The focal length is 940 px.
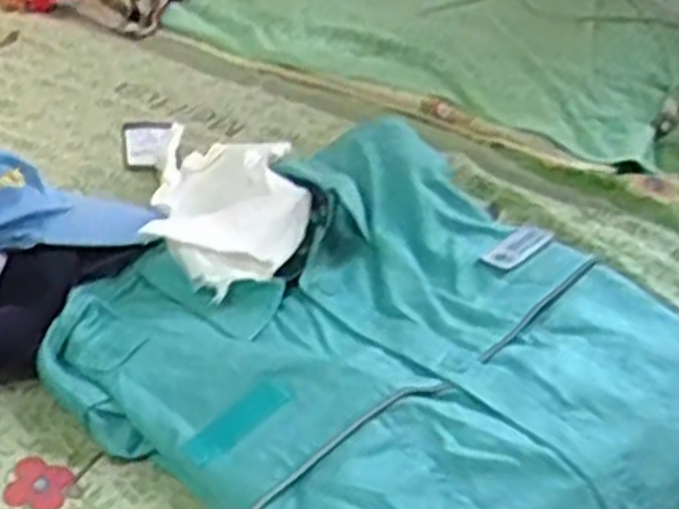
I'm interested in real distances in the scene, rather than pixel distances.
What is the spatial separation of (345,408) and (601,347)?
18.8 cm

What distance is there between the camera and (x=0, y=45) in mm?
1067

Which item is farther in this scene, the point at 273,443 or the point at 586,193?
the point at 586,193

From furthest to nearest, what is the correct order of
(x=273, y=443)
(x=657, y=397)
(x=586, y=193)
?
(x=586, y=193), (x=657, y=397), (x=273, y=443)

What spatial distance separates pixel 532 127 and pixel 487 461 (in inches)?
19.91

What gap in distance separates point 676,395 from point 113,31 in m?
0.808

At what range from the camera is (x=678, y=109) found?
1.021 m

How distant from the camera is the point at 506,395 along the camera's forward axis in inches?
22.15

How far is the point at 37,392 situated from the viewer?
576 mm

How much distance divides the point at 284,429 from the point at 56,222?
0.236 meters

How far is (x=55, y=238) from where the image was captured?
631 millimetres

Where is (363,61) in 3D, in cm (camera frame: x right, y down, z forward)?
(2.5, -21.0, 105.0)

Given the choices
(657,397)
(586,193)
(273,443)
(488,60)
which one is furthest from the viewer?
(488,60)

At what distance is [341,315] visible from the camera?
0.640 metres

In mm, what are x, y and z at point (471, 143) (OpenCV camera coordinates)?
(126, -107, 945)

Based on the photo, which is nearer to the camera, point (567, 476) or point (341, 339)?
point (567, 476)

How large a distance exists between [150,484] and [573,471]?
0.236 meters

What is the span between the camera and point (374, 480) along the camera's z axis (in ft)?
1.649

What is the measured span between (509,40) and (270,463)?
662mm

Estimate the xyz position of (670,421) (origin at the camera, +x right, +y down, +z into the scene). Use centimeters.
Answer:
(19.6, 10.0, 58.3)

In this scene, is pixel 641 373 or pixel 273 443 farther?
pixel 641 373

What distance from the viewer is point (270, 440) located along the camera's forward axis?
20.52 inches

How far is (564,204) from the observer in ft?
2.802
